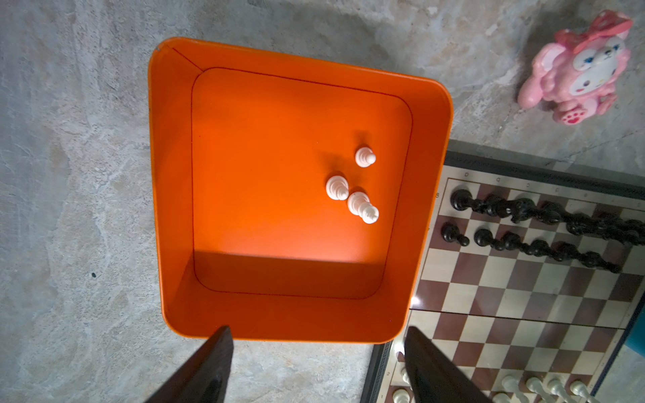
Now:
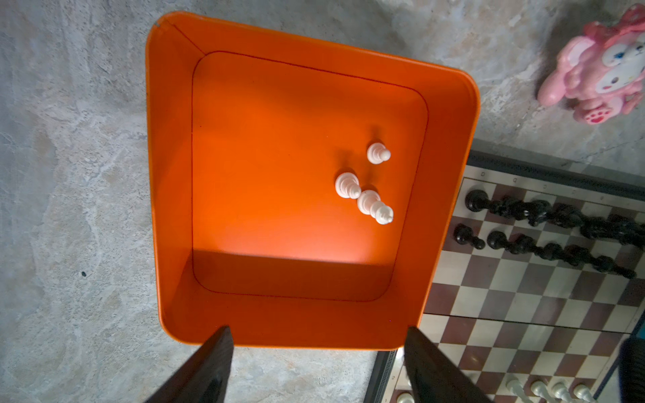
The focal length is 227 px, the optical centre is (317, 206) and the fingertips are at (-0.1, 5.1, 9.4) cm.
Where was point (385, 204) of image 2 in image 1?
[372, 205]
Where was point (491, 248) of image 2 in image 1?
[478, 245]
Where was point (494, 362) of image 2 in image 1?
[488, 358]
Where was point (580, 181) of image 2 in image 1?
[562, 179]
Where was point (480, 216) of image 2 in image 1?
[466, 215]
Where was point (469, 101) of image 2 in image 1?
[444, 108]
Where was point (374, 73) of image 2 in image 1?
[359, 83]
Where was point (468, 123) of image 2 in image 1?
[444, 128]
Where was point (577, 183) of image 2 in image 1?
[560, 181]
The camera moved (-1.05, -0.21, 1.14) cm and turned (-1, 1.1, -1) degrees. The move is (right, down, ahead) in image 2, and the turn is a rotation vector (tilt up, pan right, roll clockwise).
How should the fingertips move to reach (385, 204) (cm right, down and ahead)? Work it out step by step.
Same point in image 1: (372, 205)
Lens distortion: small
With the camera's turn undone = (372, 205) rotated by (1, -1.1, 1) degrees = (367, 202)
Disparity in x = 367 - 385 = -18 px
Pixels from centre = 367 - 317 = 50 px
Depth = (focal length × move right - pixels from centre × move ahead) / disparity = (227 × (-1.05) - 50 × 1.14) / (-18) = (-238.35 - 57) / (-18) = -295.35 / (-18) = 16.4 cm
Right of the camera = (x - centre x) × depth / focal length = (385 - 317) × 16.4 / 227 = 4.9 cm
Down from the camera = (y - centre y) × depth / focal length = (204 - 206) × 16.4 / 227 = -0.1 cm
From the fingertips = (right, down, depth) - fingertips = (4.9, -0.1, 16.4) - (-0.1, 5.1, 9.4) = (5.0, -5.2, 7.0) cm
Between the fingers? no
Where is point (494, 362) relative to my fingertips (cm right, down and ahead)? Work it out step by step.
Same point in image 1: (488, 358)
Lens distortion: small
With the camera's turn undone = (488, 358) rotated by (1, -1.1, 1) degrees = (477, 353)
Disparity in x = 477 - 494 = -17 px
Pixels from centre = 477 - 317 = 160 px
Depth = (focal length × move right - pixels from centre × move ahead) / disparity = (227 × (-1.05) - 160 × 1.14) / (-17) = (-238.35 - 182.4) / (-17) = -420.75 / (-17) = 24.8 cm
Right of the camera ≈ 19.5 cm
Down from the camera ≈ 16.0 cm
From the fingertips = (right, down, depth) - fingertips = (19.5, 16.0, 24.8) - (-0.1, 5.1, 9.4) = (19.6, 10.9, 15.4) cm
Between the fingers? no
